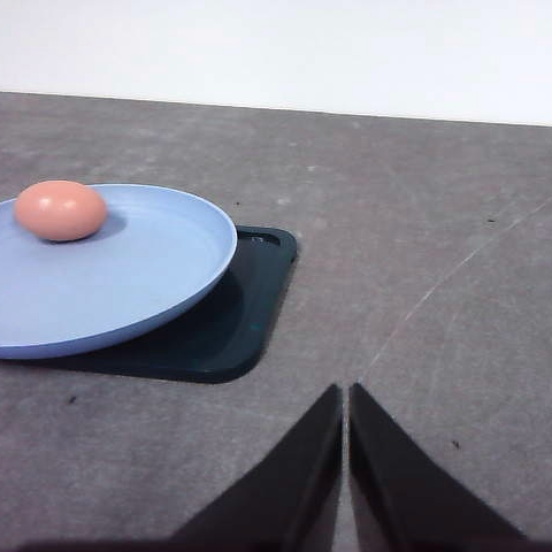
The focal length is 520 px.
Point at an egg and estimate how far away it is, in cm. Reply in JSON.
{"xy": [59, 209], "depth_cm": 35.4}
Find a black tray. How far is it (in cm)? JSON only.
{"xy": [212, 344], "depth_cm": 30.2}
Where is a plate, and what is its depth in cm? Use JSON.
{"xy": [46, 299], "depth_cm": 32.4}
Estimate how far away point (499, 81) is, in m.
0.668
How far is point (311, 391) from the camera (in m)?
0.282
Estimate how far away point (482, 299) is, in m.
0.360
